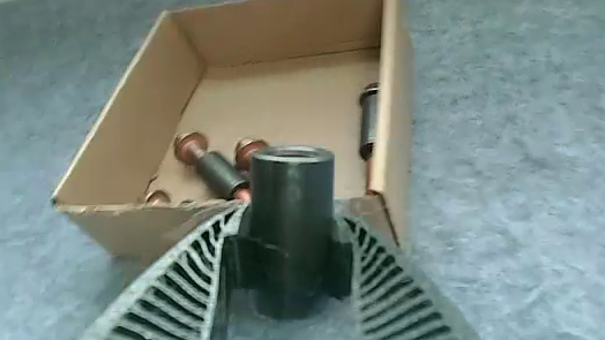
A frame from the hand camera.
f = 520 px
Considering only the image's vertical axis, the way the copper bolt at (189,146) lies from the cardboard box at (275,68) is down.
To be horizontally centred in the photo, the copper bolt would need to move right.
